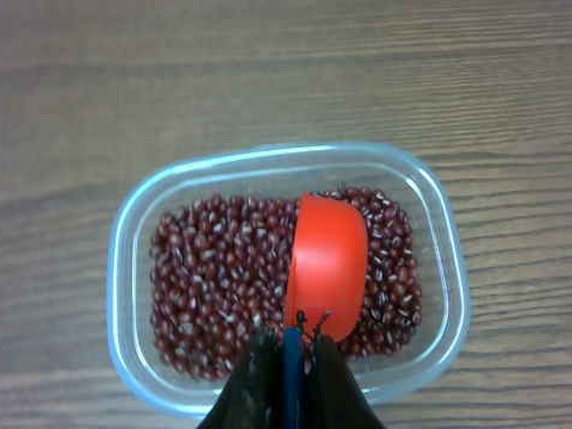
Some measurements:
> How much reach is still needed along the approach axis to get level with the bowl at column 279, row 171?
roughly 11.3 centimetres
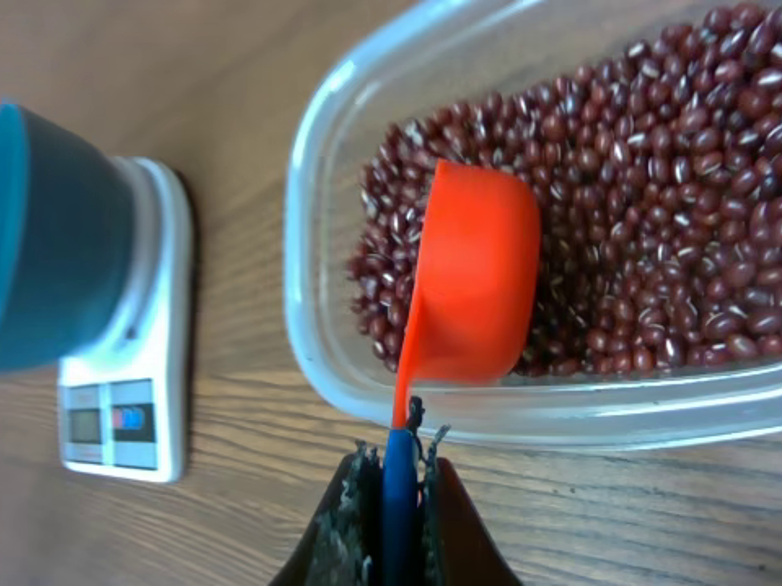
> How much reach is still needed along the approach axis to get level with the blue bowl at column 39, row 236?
roughly 18.0 centimetres
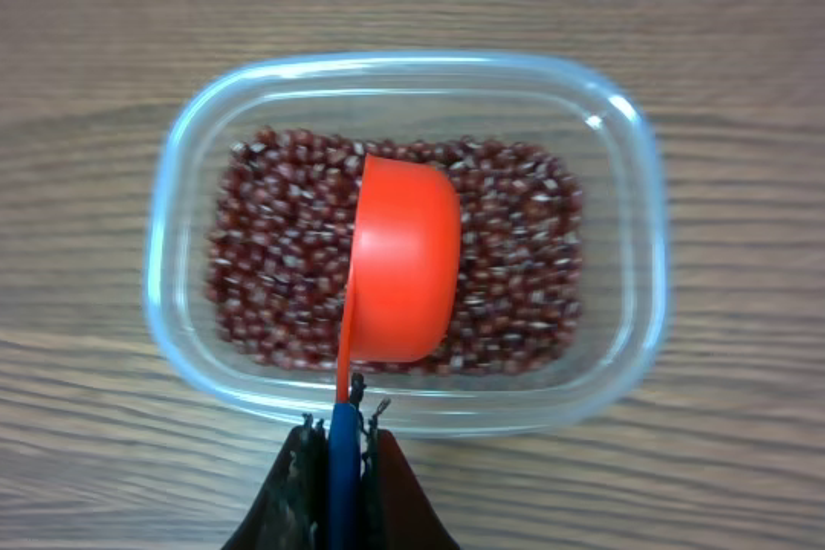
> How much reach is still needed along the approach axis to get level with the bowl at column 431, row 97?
roughly 10.8 centimetres
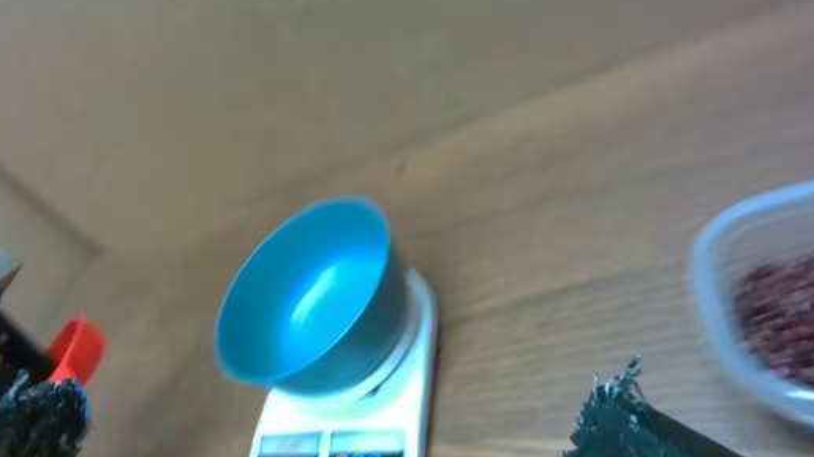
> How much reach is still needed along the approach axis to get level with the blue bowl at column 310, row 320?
roughly 31.2 centimetres
